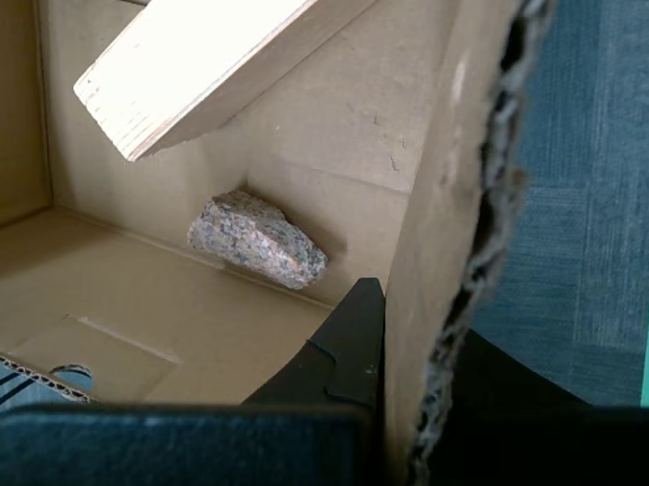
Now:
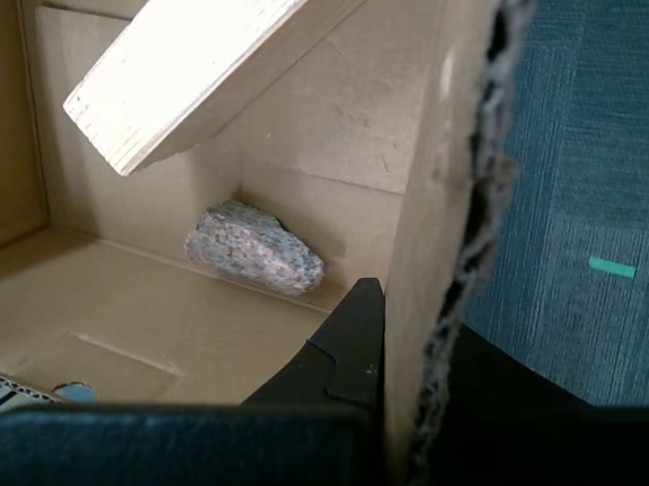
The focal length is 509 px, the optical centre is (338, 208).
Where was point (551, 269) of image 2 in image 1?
[611, 60]
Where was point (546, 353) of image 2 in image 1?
[614, 156]
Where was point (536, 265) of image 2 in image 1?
[595, 58]
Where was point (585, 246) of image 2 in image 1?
[647, 26]
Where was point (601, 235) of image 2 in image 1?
out of view
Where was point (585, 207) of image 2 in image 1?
out of view
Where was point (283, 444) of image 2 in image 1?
on the gripper
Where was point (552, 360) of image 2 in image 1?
[622, 164]
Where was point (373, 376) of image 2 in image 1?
on the gripper
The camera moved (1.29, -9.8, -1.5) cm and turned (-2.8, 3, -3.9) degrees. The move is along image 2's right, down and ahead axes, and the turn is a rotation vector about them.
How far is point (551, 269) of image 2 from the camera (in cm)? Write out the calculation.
Same point in image 1: (611, 60)
Lens distortion: small
Without the rotation = (611, 60) rotated by (2.8, -3, 3.9) degrees = (591, 55)
Parallax in y = 55 − 269 = -214 px
Pixels from centre = 55 − 208 = -153 px
Depth = (focal length × move down − pixels from centre × move ahead) ÷ parallax = (509 × (-9.8) − (-153) × (-1.5)) ÷ (-214) = (-4988.2 − 229.5) ÷ (-214) = -5217.7 ÷ (-214) = 24.4 cm
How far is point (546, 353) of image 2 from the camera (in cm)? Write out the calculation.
Same point in image 1: (614, 156)
Lens distortion: small
Without the rotation = (614, 156) rotated by (2.8, -3, 3.9) degrees = (585, 150)
Parallax in y = 150 − 353 = -203 px
Pixels from centre = 150 − 208 = -58 px
Depth = (focal length × move down − pixels from centre × move ahead) ÷ parallax = (509 × (-9.8) − (-58) × (-1.5)) ÷ (-203) = (-4988.2 − 87) ÷ (-203) = -5075.2 ÷ (-203) = 25.0 cm
